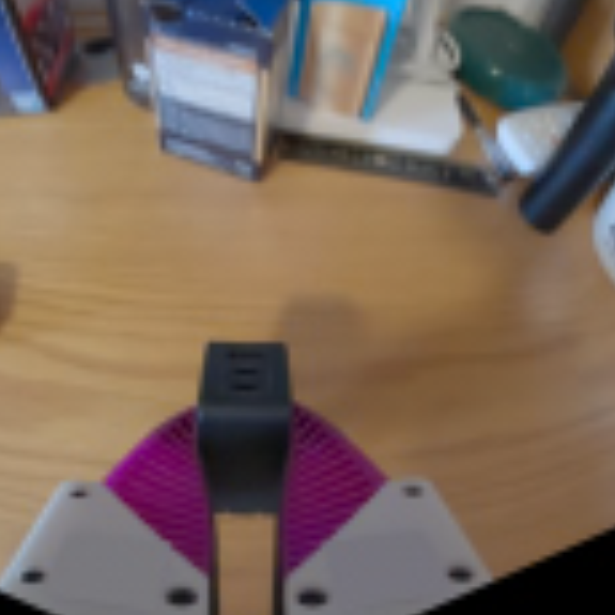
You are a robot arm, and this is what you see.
Distance to the spot at (574, 50) exceeds distance to the spot at (45, 77) by how much (cm)? A rough figure will do. Answer in a sentence.
From the camera, the spot at (574, 50) is more distant than the spot at (45, 77) by 11 cm.
How far does the camera sit from the spot at (393, 360) (cm)? A rough figure will do. Tell me briefly.
The spot at (393, 360) sits 25 cm from the camera.
How much further from the camera does the spot at (275, 243) appear to be than the spot at (184, 462) (cm)? A rough figure will do. Answer in a sentence.
The spot at (275, 243) is farther from the camera than the spot at (184, 462) by 15 cm.
I'd like the distance from the camera to the spot at (88, 93). (in cm) A rough figure will do. Answer in a sentence.
Along the camera's viewing axis, the spot at (88, 93) is 29 cm out.
Give the depth of the spot at (168, 120) relative to the camera. (in cm) A rough figure will do. Answer in a sentence.
Seen from the camera, the spot at (168, 120) lies at a depth of 24 cm.
I want to know how far the spot at (45, 77) is from the spot at (574, 50). (in cm) A rough figure will do. Answer in a sentence.
distance from the spot at (45, 77) to the spot at (574, 50) is roughly 49 cm
